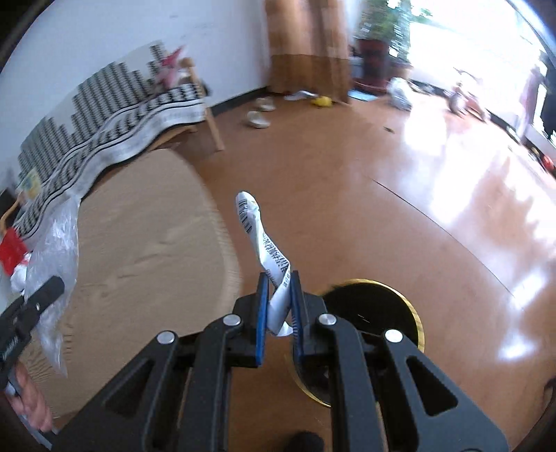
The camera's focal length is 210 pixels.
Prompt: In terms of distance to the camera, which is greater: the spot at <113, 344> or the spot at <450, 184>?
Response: spot at <450, 184>

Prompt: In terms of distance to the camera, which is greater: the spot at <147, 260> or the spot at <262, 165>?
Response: spot at <262, 165>

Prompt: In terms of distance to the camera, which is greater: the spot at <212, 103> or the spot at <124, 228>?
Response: spot at <212, 103>

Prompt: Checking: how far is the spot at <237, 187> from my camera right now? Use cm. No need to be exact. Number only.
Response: 98

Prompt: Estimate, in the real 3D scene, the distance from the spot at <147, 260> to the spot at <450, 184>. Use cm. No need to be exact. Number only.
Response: 120

